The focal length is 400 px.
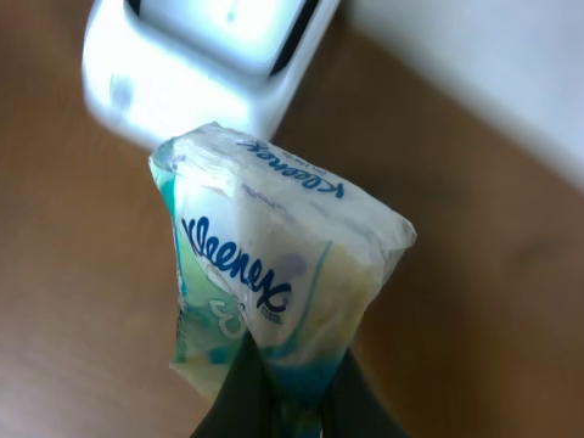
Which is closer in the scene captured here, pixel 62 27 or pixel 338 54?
pixel 62 27

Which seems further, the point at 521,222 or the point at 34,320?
the point at 521,222

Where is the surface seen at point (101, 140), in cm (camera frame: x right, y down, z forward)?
(-10.3, -4.2, 20.9)

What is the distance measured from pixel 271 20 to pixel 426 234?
170 millimetres

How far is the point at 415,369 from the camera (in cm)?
25.3

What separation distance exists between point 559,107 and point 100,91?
290 mm

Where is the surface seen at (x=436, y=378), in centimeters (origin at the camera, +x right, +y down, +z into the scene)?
(9.3, 10.3, 25.7)

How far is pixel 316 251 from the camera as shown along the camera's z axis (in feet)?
0.23

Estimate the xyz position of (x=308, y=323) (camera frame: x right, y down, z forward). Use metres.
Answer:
(0.003, 0.019, 0.071)

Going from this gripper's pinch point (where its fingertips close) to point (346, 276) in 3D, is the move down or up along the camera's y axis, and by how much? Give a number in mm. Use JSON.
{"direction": "up", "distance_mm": 24}

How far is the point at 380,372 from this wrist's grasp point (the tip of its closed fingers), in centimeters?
17.1

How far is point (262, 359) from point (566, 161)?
1.097 feet

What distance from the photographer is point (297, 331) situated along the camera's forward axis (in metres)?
0.07

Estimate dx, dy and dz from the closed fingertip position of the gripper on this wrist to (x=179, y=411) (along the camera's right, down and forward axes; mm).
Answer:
(-56, 67, 110)

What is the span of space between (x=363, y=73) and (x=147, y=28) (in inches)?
6.07

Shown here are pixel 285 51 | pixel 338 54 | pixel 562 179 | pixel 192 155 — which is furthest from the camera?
pixel 562 179

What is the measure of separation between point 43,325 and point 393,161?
0.736 feet

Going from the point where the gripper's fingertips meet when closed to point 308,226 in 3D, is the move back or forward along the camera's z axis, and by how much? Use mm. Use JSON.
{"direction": "back", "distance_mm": 22}

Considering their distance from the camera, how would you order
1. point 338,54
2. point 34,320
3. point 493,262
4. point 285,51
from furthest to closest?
point 493,262
point 338,54
point 34,320
point 285,51

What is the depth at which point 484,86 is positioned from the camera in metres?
0.28

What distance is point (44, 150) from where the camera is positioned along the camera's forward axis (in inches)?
7.86

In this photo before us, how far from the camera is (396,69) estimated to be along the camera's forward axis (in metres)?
0.28

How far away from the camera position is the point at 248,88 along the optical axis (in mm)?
168

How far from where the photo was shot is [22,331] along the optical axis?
187 mm

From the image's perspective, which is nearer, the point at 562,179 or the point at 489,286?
the point at 489,286

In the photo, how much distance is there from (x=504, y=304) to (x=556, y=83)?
152 mm

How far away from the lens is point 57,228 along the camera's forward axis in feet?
0.65
